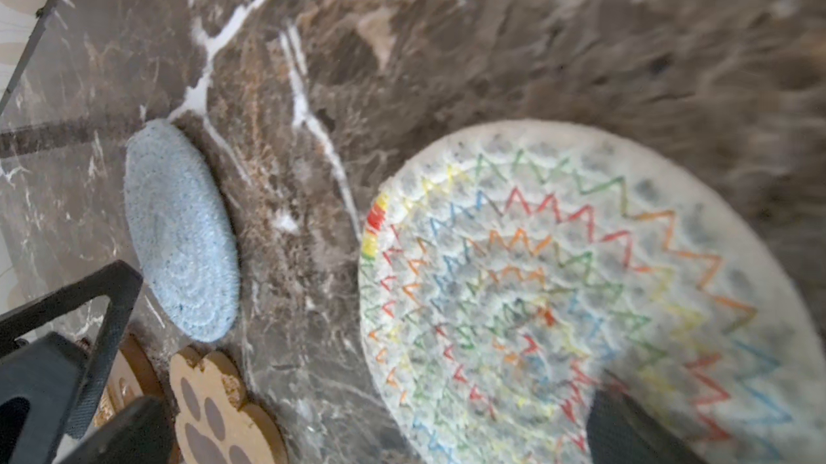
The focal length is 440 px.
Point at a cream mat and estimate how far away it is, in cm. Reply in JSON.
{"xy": [568, 321], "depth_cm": 9.5}
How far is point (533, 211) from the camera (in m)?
0.09
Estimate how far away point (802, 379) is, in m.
0.07
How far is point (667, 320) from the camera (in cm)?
8.3
